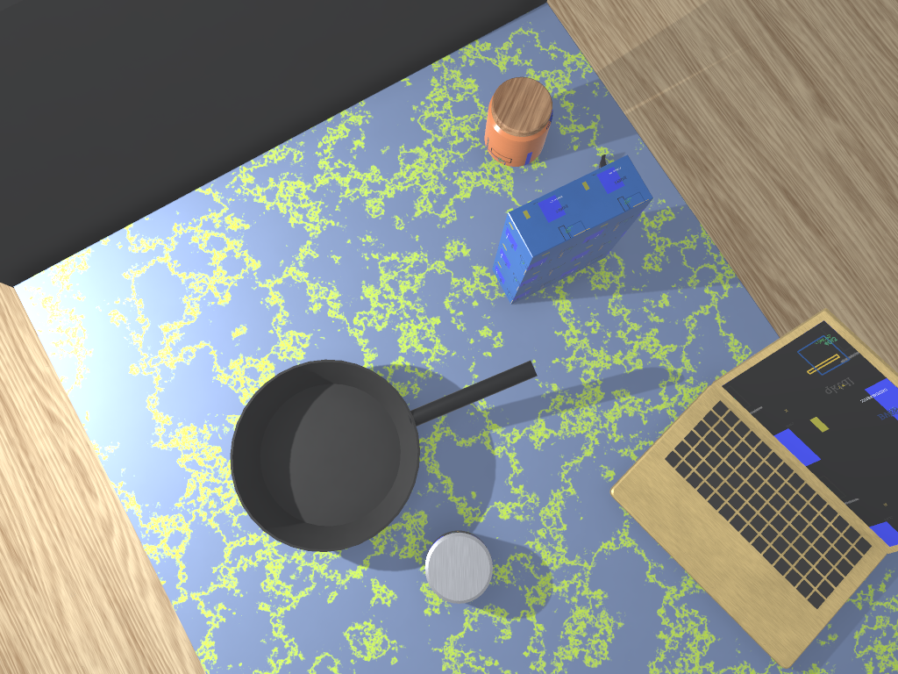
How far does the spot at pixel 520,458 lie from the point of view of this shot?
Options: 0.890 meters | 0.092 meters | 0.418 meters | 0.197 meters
0.890 meters
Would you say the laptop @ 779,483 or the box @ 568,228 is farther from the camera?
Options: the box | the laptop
the laptop
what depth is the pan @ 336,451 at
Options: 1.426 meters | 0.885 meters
0.885 meters
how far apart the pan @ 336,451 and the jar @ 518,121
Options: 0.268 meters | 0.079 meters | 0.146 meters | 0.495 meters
0.495 meters
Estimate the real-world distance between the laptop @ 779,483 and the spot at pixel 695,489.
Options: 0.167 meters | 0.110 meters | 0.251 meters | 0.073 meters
0.110 meters
